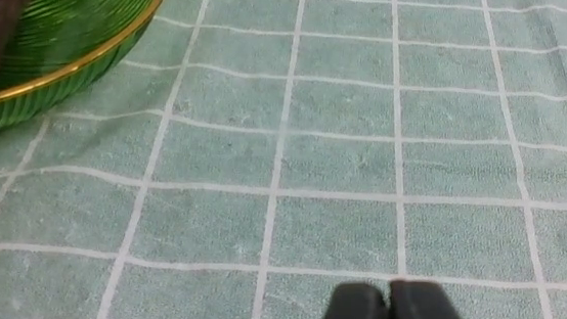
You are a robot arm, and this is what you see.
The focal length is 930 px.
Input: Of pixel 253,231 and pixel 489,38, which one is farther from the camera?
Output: When pixel 489,38 and pixel 253,231 are compared by camera distance, the farther is pixel 489,38.
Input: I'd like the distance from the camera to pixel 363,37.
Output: Along the camera's viewing axis, pixel 363,37 is 17.7 in out.
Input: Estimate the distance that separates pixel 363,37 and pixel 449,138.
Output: Taking depth into account, pixel 363,37 and pixel 449,138 are 3.5 in apart.
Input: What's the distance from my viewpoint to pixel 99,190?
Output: The range from the camera to pixel 99,190 is 13.9 in.
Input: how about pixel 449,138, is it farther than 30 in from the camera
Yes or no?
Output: No.
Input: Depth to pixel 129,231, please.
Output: The z-distance from the camera to pixel 129,231 is 13.3 in.
